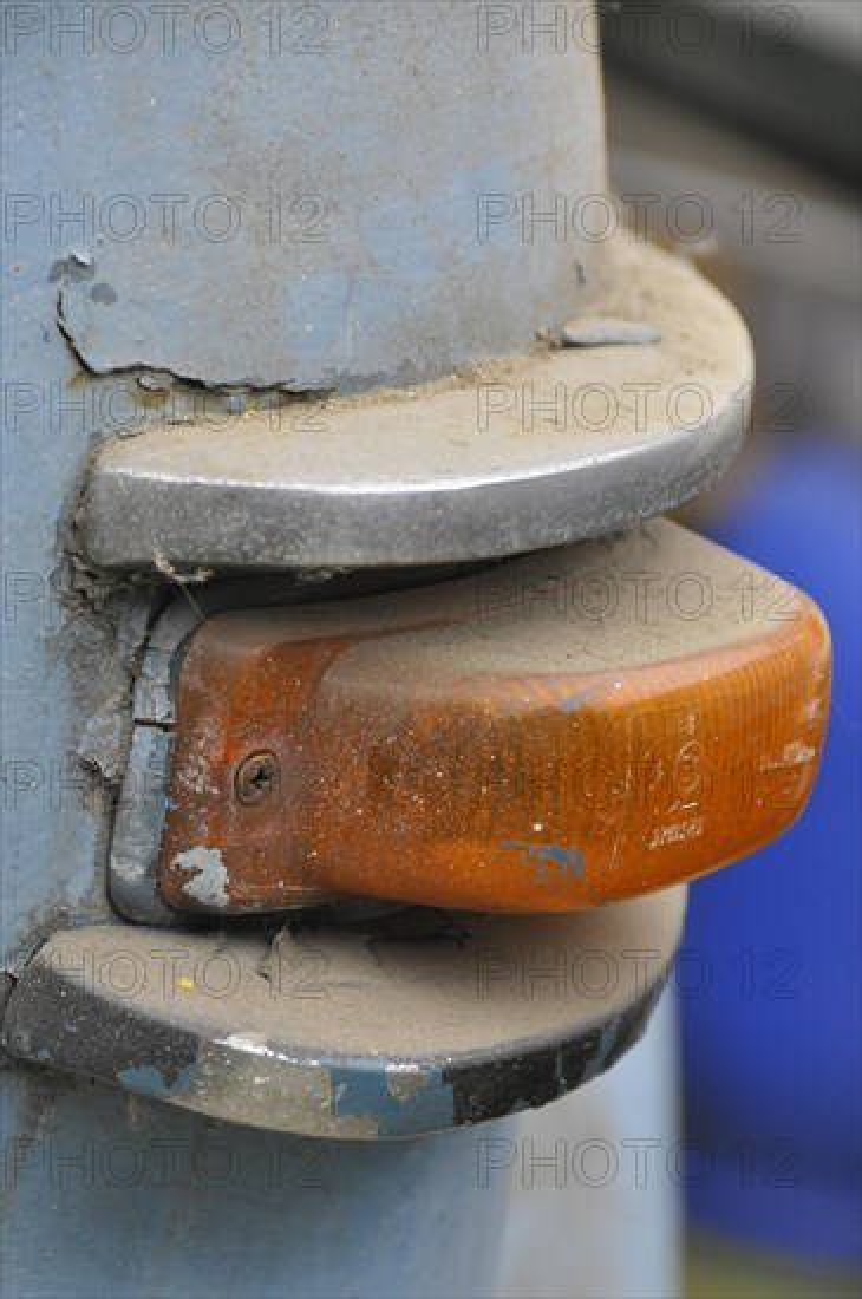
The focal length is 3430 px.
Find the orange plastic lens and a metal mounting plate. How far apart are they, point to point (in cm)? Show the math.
Orange plastic lens: at (499, 733), depth ≈ 51.5 cm
Metal mounting plate: at (447, 449), depth ≈ 51.7 cm
Gap across the image ≈ 4.3 cm
Depth gap = 51.7 - 51.5 = 0.2 cm
Distance = √(gap across the image² + depth gap²) = √(4.3² + 0.2²) = 4.3 cm
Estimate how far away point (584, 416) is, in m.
0.537
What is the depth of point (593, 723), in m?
0.517
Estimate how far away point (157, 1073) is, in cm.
52.1
